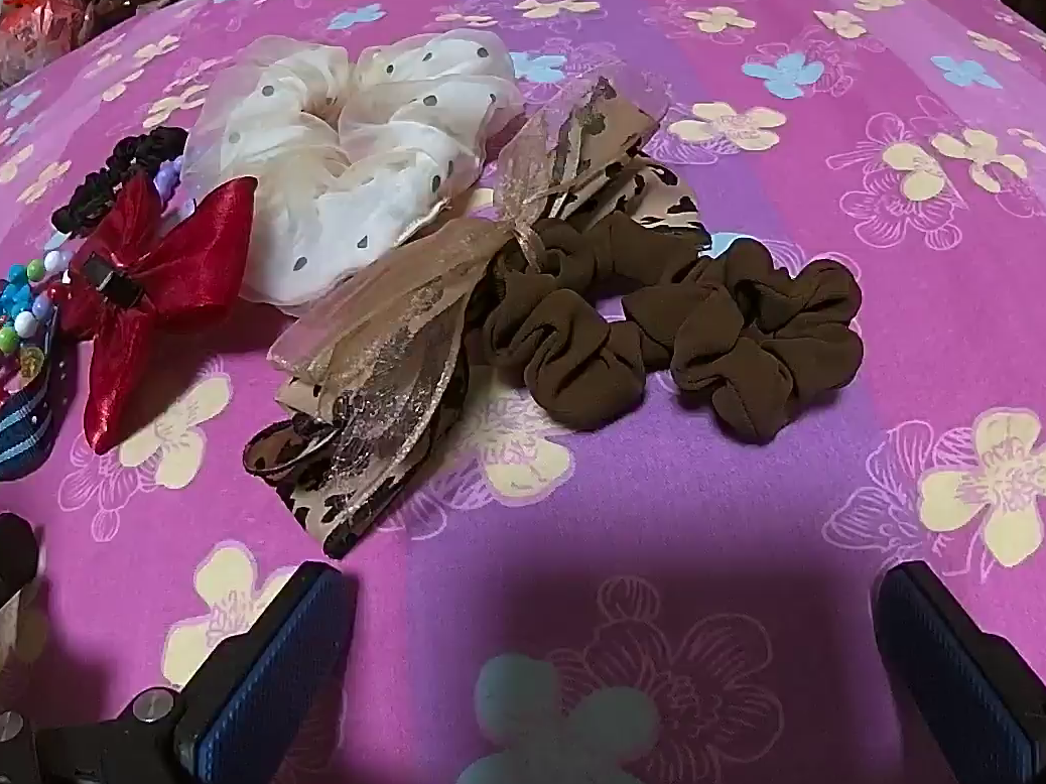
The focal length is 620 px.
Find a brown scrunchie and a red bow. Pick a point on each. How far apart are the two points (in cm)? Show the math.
Brown scrunchie: pixel (759, 340), depth ≈ 12.6 cm
Red bow: pixel (176, 281), depth ≈ 12.8 cm
Offset across the image ≈ 14.1 cm
Depth offset = 12.8 - 12.6 = 0.2 cm
Total distance = √(offset across the image² + depth offset²) = √(14.1² + 0.2²) = 14.1 cm
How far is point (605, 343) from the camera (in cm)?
12.6
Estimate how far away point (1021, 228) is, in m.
0.18
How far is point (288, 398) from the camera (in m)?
0.11
